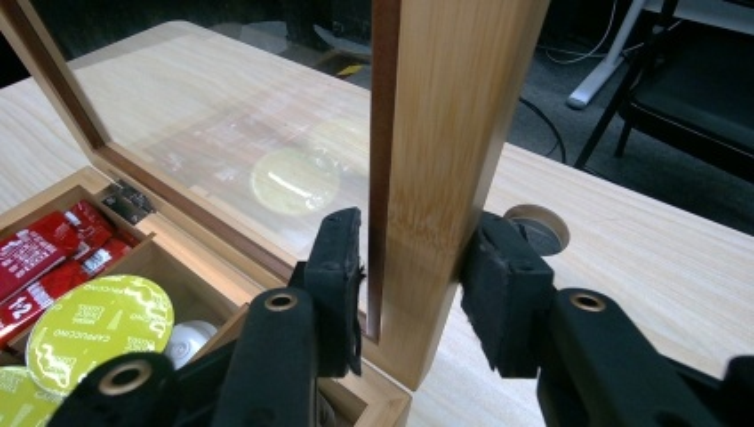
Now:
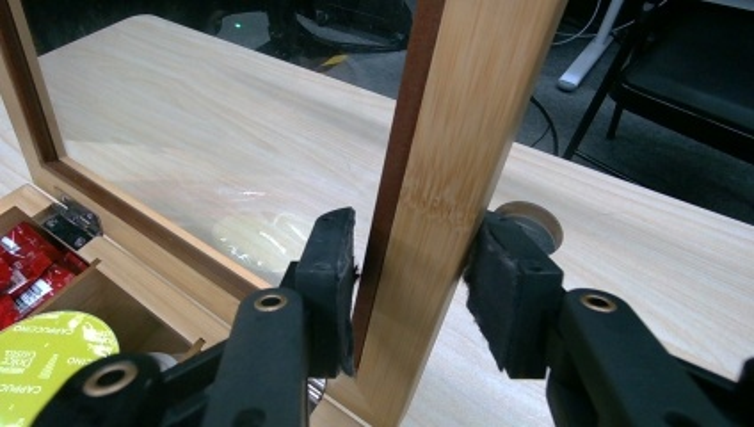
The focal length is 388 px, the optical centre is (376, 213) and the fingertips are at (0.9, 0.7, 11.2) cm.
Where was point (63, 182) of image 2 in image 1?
[113, 166]
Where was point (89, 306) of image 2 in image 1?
[146, 272]
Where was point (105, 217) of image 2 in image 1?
[152, 198]
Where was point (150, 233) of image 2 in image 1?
[191, 214]
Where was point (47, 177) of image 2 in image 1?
[99, 161]
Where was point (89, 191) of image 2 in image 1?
[135, 174]
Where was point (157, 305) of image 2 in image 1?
[206, 273]
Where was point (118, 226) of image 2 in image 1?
[164, 206]
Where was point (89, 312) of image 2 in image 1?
[146, 276]
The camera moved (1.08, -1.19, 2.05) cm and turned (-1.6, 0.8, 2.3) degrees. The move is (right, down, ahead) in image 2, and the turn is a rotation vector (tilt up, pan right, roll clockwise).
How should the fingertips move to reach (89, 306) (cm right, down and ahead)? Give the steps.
Match in image 1: (146, 272)
Lens distortion: small
Corrected for the turn = (146, 272) rotated by (1.6, -0.8, -2.3) degrees = (142, 271)
Parallax in x = 142 - 89 = 53 px
Pixels from centre = 142 - 376 = -234 px
Depth = (focal length × move right - pixels from centre × move ahead) / parallax = (388 × 1.08 - (-234) × 2.05) / 53 = (419.04 - (-479.7)) / 53 = 898.74 / 53 = 17.0 cm
Right of the camera ≈ -12.7 cm
Down from the camera ≈ 4.2 cm
Offset = (right, down, depth) - fingertips = (-12.7, 4.2, 17.0) - (0.9, 0.7, 11.2) = (-13.6, 3.5, 5.8) cm
If I closed now, would that point be between the fingertips? no
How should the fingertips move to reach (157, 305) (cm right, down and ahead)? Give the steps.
Match in image 1: (206, 273)
Lens distortion: small
Corrected for the turn = (206, 273) rotated by (1.6, -0.8, -2.3) degrees = (203, 269)
Parallax in x = 203 - 157 = 46 px
Pixels from centre = 203 - 376 = -173 px
Depth = (focal length × move right - pixels from centre × move ahead) / parallax = (388 × 1.08 - (-173) × 2.05) / 46 = (419.04 - (-354.65)) / 46 = 773.69 / 46 = 16.8 cm
Right of the camera = (x - centre x) × depth / focal length = (157 - 376) × 16.8 / 388 = -9.5 cm
Down from the camera = (y - centre y) × depth / focal length = (305 - 213) × 16.8 / 388 = 4.0 cm
Offset = (right, down, depth) - fingertips = (-9.5, 4.0, 16.8) - (0.9, 0.7, 11.2) = (-10.4, 3.3, 5.6) cm
If I closed now, would that point be between the fingertips? no
